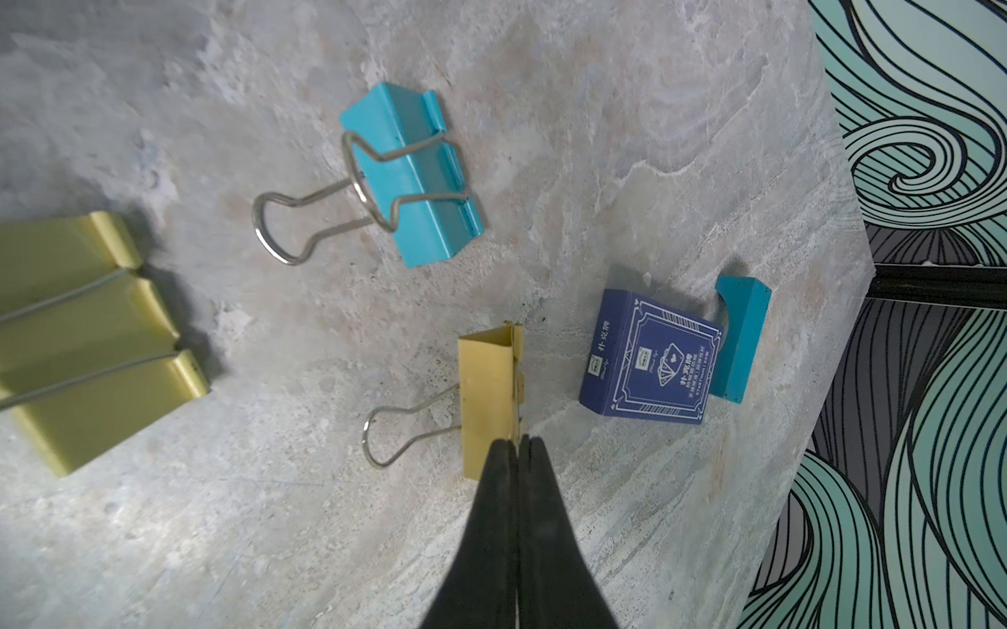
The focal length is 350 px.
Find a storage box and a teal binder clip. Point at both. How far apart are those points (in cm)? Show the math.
Storage box: at (655, 348), depth ~ 18.8 cm
Teal binder clip: at (400, 158), depth ~ 11.3 cm
Gap in the image plane ~ 12.9 cm
Depth gap = 18.8 - 11.3 = 7.5 cm
Straight-line distance = sqrt(gap in the image plane**2 + depth gap**2) = sqrt(12.9**2 + 7.5**2) = 14.9 cm
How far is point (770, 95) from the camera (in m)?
0.282
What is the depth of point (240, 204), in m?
0.104
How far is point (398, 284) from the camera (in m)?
0.133
